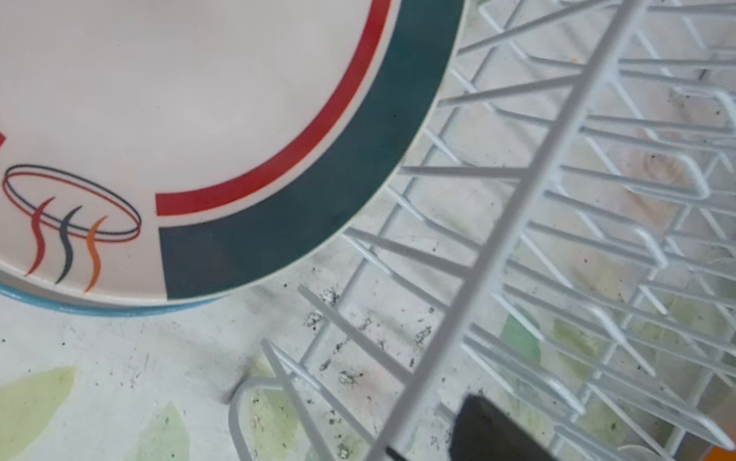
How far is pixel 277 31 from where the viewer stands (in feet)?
0.616

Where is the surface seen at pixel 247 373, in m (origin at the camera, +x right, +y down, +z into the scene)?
(-0.051, 0.054, 0.247)

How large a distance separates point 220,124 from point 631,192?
0.853 ft

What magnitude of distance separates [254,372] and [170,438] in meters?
0.041

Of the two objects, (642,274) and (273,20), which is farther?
(642,274)

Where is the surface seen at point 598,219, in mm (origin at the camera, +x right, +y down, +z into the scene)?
(111, -10, 360)

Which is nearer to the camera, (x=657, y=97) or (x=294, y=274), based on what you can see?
(x=294, y=274)

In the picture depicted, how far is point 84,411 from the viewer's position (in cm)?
20.6

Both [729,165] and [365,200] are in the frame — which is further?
[729,165]

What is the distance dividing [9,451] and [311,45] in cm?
17.0

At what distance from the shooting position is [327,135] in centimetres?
19.9

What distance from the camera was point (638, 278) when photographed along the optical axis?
391 millimetres

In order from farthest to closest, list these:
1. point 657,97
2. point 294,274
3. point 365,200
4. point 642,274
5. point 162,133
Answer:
point 642,274, point 657,97, point 294,274, point 365,200, point 162,133

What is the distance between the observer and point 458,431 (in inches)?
4.52

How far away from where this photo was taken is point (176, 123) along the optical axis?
17.0 centimetres

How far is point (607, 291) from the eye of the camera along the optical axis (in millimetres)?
377

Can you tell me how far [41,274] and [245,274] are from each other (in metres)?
0.062

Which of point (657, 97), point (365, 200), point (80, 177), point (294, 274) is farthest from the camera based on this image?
point (657, 97)

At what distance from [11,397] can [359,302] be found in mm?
148

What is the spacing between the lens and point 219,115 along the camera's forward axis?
0.179 m

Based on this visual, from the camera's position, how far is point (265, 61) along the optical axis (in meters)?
0.187

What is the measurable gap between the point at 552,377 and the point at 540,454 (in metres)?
0.268

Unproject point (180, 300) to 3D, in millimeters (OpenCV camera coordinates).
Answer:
(-53, 19, 162)
